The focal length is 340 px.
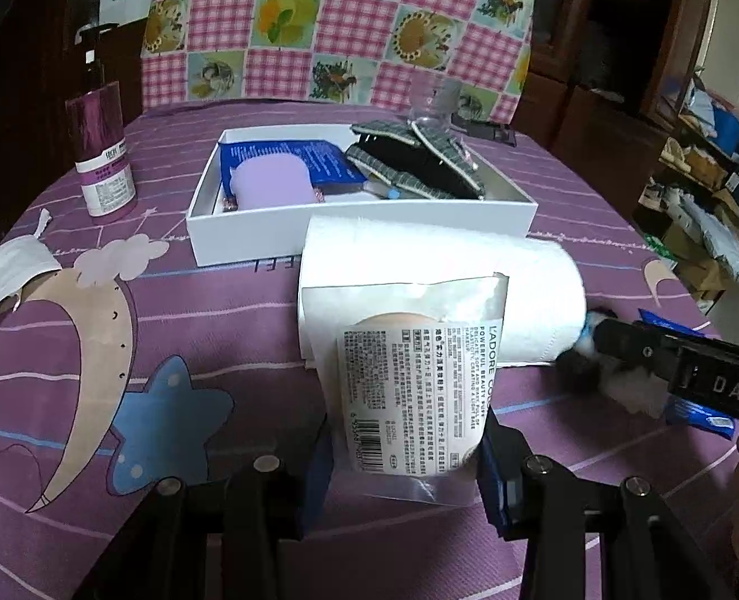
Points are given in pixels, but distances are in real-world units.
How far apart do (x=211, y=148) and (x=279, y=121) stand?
5.65 inches

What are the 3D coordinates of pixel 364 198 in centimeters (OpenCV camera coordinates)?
(-0.6, -9.4, 30.7)

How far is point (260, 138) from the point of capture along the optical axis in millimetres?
340

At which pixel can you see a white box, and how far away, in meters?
(360, 209), 0.222 meters

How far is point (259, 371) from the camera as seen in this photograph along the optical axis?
16.9 centimetres

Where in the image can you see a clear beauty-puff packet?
(413,382)

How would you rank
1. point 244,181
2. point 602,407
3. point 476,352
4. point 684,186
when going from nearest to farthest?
1. point 476,352
2. point 602,407
3. point 244,181
4. point 684,186

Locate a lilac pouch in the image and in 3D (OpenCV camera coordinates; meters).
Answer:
(268,187), at (-0.074, -0.082, 0.233)

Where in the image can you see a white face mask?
[4, 276]

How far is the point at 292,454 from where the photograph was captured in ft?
0.273

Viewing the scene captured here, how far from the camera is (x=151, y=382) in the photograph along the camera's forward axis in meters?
0.154

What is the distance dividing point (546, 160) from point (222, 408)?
596 millimetres

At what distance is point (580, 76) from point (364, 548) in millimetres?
855

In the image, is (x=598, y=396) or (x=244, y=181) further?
(x=244, y=181)

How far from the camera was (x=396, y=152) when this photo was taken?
27.3cm

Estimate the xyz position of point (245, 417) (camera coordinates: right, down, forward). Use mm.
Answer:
(-60, 55, 149)

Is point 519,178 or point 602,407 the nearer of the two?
point 602,407

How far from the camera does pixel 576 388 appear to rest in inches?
6.90

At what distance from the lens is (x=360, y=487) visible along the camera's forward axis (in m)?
0.106

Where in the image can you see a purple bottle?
[104, 159]

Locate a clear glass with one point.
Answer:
[433,103]

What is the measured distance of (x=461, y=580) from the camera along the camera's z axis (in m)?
0.101

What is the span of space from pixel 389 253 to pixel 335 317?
6.3cm
